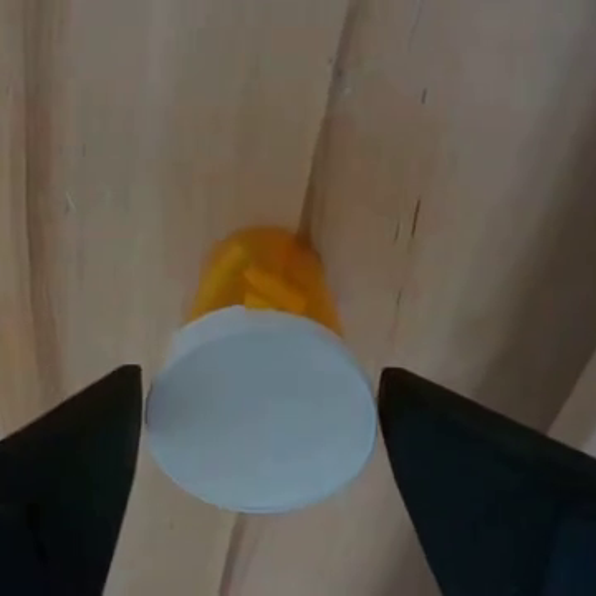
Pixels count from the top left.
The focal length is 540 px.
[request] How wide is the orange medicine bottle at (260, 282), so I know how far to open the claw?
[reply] 3.8 cm
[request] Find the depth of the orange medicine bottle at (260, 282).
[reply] 13.7 cm
